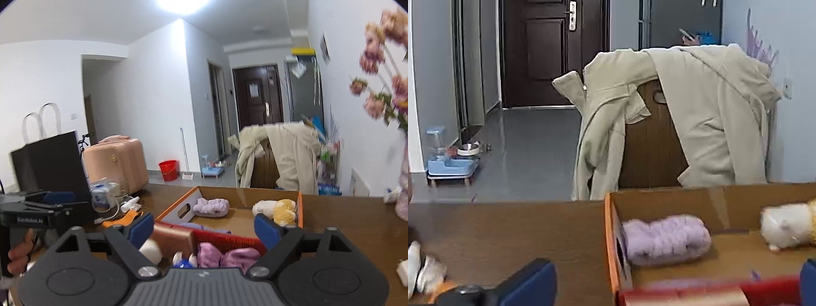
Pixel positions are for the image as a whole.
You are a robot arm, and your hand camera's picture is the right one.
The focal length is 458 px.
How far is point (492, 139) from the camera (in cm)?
361.2
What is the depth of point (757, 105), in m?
1.222
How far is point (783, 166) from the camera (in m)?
2.070
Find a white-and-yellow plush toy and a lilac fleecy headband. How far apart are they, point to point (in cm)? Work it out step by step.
White-and-yellow plush toy: pixel (811, 225), depth ≈ 56.6 cm
Lilac fleecy headband: pixel (667, 238), depth ≈ 52.8 cm
Offset across the image ≈ 18.3 cm
Depth offset = 56.6 - 52.8 = 3.8 cm
Straight-line distance = √(offset across the image² + depth offset²) = √(18.3² + 3.8²) = 18.7 cm
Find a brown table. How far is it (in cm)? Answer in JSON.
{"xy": [536, 228], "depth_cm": 61.9}
